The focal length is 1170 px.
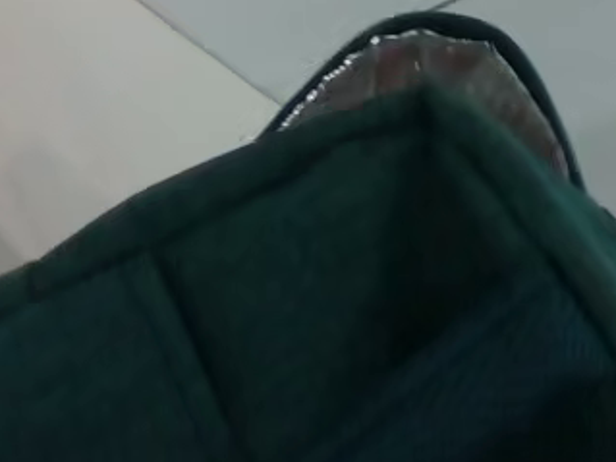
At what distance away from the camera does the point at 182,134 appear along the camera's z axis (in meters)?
0.534

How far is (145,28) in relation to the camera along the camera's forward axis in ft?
1.784

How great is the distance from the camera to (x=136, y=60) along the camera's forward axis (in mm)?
517

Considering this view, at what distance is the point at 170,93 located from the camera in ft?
1.777

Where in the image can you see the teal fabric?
(358, 412)

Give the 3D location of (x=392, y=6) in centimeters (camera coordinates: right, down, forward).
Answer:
(4.4, -11.7, 60.7)

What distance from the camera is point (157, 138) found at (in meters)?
0.505

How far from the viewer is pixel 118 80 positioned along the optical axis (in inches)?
19.35

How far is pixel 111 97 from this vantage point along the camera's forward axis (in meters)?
0.475

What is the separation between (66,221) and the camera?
1.309 ft
